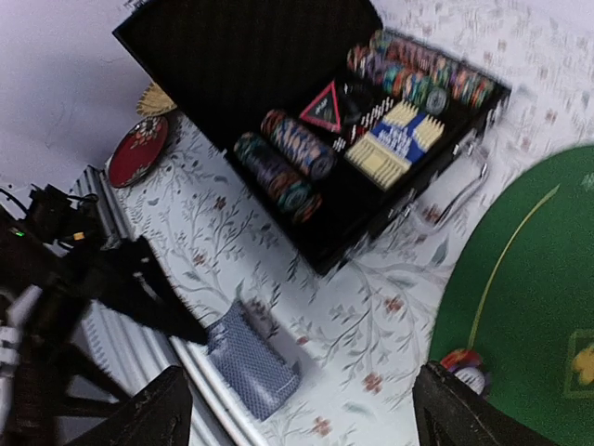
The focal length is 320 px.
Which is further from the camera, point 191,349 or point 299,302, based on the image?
point 191,349

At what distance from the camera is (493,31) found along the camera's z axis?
351 mm

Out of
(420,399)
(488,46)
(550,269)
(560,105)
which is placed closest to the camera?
(420,399)

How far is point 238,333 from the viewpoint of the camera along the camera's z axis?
0.280m

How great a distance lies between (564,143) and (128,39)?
0.496 meters

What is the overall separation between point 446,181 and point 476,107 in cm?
8.9

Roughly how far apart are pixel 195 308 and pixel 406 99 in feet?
1.116

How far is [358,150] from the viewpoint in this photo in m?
0.320

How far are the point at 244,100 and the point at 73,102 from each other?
0.435 m

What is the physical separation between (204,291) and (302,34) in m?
0.335

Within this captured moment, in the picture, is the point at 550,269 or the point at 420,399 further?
the point at 550,269

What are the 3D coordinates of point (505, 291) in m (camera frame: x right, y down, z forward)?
(0.182, 0.061, 0.232)

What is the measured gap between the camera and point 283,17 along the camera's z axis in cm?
33.1

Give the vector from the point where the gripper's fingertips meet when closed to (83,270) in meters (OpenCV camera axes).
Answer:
(-0.110, -0.027, 0.040)

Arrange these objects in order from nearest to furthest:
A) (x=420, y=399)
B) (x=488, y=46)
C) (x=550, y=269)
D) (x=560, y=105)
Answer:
(x=420, y=399), (x=550, y=269), (x=560, y=105), (x=488, y=46)

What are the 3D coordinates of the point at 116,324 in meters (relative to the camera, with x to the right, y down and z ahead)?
(-0.261, 0.149, 0.387)

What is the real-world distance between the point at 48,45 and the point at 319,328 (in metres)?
0.667

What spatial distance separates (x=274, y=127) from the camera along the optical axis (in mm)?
356

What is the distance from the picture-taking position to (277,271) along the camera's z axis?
32.8 cm

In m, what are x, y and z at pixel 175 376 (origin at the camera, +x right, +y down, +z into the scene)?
(-0.039, 0.050, 0.088)

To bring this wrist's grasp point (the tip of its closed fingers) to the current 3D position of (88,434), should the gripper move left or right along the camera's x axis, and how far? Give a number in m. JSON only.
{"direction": "left", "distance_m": 0.050}

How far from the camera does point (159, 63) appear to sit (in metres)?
0.305

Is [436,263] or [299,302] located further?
[299,302]

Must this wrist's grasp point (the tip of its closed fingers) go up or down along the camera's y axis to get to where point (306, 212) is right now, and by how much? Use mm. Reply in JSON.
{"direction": "up", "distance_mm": 61}

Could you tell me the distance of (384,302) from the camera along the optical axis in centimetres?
27.3

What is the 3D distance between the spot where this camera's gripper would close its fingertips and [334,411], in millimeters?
196

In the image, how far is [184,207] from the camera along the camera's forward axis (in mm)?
423
